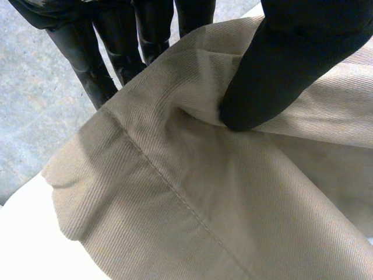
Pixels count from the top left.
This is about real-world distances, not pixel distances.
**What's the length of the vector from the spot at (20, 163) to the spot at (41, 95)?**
19.9 cm

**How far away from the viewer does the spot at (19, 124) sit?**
59.0 cm

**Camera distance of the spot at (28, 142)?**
61.5 cm

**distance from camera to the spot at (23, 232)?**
48.5 cm

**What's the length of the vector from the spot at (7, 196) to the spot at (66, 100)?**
31.6 cm

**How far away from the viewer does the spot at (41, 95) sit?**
59.3 cm

